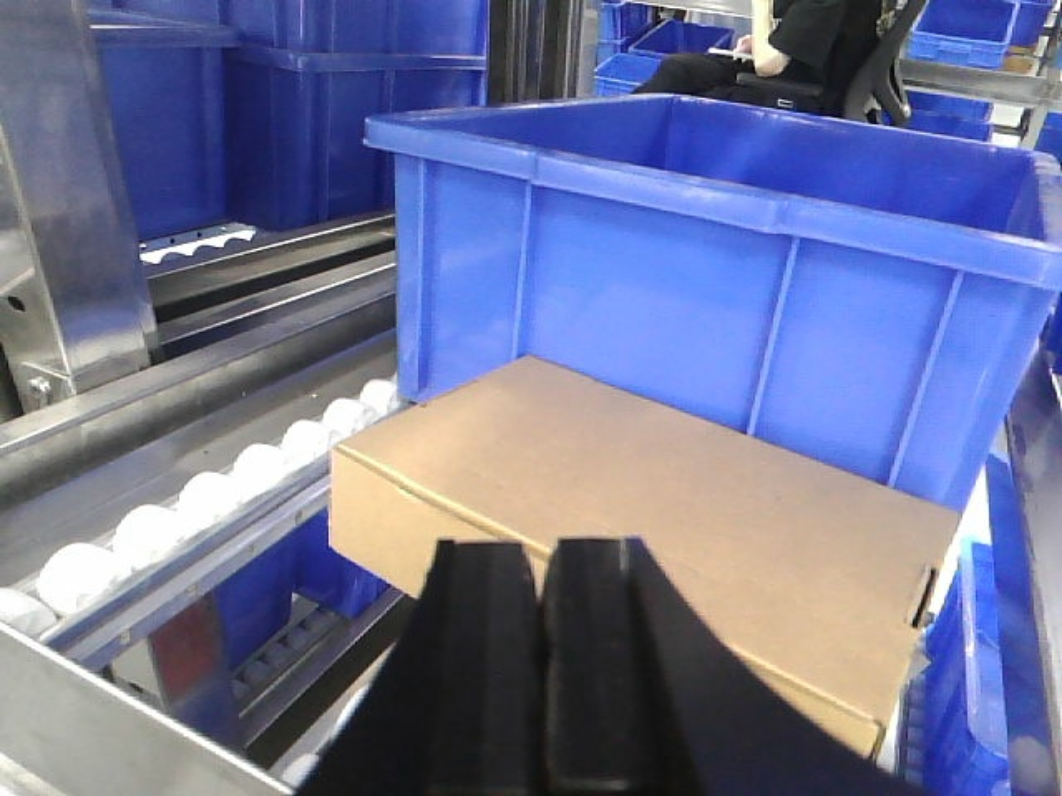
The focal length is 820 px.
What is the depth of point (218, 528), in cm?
40.0
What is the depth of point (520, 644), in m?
0.09
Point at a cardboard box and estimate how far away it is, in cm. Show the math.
Location: (802, 559)
Edges: (358, 434), (916, 633)
Size in pixels = sqrt((916 - 358)^2 + (633 - 434)^2) = 592 px
Physical size ≈ 23.5 cm
Depth = focal length * physical size / size in pixels = 820 * 23.5 / 592 = 32.6 cm
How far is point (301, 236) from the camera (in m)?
0.78
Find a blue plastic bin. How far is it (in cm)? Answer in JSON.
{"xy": [676, 247], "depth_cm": 40.4}
